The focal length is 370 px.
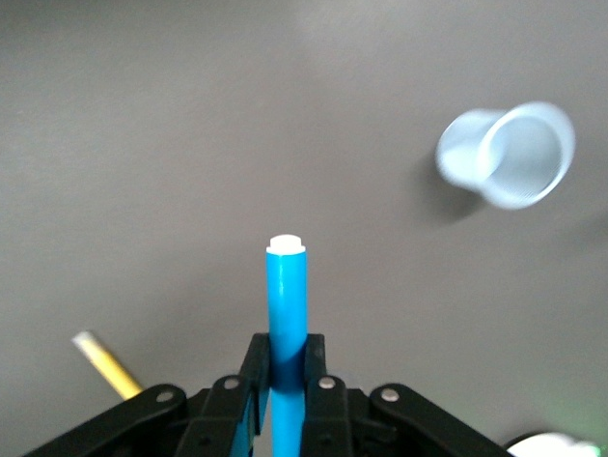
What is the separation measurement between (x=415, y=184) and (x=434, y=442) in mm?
374

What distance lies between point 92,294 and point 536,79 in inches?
22.22

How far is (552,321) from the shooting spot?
0.51m

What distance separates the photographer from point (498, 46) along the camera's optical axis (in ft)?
1.32

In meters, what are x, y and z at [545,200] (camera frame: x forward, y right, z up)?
(0.460, 0.300, 0.035)

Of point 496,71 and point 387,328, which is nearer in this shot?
point 496,71

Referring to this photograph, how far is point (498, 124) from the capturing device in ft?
1.07

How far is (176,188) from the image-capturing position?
0.41m

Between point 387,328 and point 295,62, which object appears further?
point 387,328

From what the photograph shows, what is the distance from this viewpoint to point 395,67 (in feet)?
1.30

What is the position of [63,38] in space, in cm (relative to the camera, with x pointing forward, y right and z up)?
(35.9, -23.3, 18.4)

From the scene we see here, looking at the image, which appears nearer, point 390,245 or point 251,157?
point 251,157

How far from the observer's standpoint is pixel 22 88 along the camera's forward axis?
367 millimetres

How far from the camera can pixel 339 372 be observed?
49.6 centimetres

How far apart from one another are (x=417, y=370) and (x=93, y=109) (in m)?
0.51

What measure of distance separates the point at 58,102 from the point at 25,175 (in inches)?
3.36

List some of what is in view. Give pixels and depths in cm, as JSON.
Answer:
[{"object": "blue marker", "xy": [286, 310], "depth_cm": 14.5}, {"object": "blue cup", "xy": [509, 157], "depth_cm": 40.4}]

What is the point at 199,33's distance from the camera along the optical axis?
0.37 m
